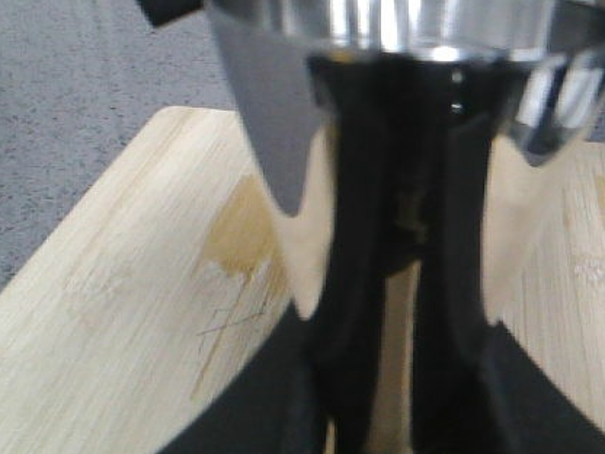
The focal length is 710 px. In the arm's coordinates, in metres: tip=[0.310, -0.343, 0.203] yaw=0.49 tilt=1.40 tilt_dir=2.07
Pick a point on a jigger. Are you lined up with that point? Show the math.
Jigger: at (405, 160)
Where the gripper would land if it went straight down: below the picture
Error right in the picture: about 0.002 m
Error up in the picture: about -0.032 m, ignoring height (the point only appears above the landing spot because of the viewpoint)
Picture right, in the arm's axes = (cos(yaw), sin(yaw)) = (cos(0.49), sin(0.49)) = (0.882, 0.471)
Picture up, in the arm's axes = (-sin(yaw), cos(yaw)) = (-0.471, 0.882)
Move = error right * picture right + error up * picture up = 0.002 * (0.882, 0.471) + (-0.032) * (-0.471, 0.882) = (0.017, -0.027) m
Target = tip + move = (0.310, -0.343) + (0.017, -0.027) = (0.327, -0.370) m
Length of the move = sqrt(0.017^2 + (-0.027)^2) = 0.032 m
Lined up (within 0.02 m)? 0.032 >= 0.02, so no
